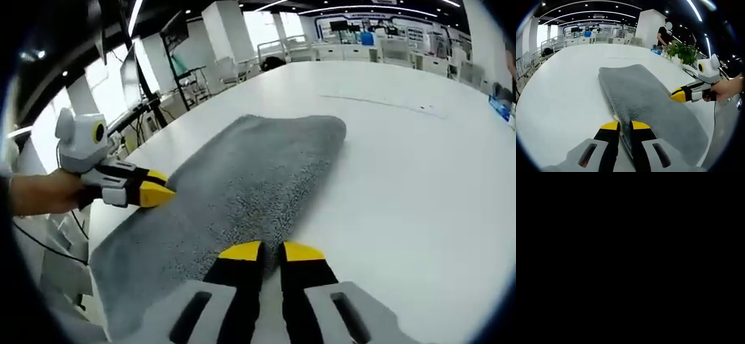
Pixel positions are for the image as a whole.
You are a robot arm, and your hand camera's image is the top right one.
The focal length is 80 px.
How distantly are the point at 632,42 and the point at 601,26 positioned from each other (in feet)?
13.540

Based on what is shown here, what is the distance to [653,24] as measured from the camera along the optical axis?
7.492ft

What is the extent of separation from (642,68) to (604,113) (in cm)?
21.0

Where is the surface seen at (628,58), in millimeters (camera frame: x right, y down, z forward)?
(-1, -171, 425)

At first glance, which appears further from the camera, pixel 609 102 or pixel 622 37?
pixel 622 37

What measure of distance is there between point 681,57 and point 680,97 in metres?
0.670

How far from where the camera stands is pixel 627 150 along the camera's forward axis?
8.7 cm

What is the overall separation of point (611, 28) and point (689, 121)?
21.726ft

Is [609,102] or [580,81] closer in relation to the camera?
[609,102]

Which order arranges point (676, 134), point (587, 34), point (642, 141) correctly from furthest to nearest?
point (587, 34), point (676, 134), point (642, 141)

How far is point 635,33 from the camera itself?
3213 mm

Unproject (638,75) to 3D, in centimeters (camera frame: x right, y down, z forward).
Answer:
(2.9, -3.6, 22.2)

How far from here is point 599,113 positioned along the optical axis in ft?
0.429

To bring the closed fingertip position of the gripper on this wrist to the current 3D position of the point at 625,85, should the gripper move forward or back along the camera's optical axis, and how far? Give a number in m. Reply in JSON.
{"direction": "forward", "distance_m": 0.052}

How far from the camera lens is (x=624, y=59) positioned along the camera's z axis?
39.7cm

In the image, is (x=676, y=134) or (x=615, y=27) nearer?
(x=676, y=134)

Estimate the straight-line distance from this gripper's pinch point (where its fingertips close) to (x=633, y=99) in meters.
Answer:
0.039

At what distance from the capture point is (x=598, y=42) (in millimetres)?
2097

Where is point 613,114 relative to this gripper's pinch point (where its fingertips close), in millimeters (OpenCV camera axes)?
(-25, 1, 12)

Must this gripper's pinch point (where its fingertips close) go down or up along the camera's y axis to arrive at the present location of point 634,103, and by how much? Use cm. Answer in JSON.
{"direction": "up", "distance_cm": 2.1}

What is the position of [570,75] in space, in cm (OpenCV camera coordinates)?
(-19.7, -4.1, 20.0)

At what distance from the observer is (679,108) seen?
0.153 meters

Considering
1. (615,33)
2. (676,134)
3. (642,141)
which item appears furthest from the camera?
(615,33)

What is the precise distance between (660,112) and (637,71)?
152mm

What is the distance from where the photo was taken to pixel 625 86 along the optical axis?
0.174 metres

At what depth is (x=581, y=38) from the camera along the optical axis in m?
1.709

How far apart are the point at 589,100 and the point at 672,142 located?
0.610ft
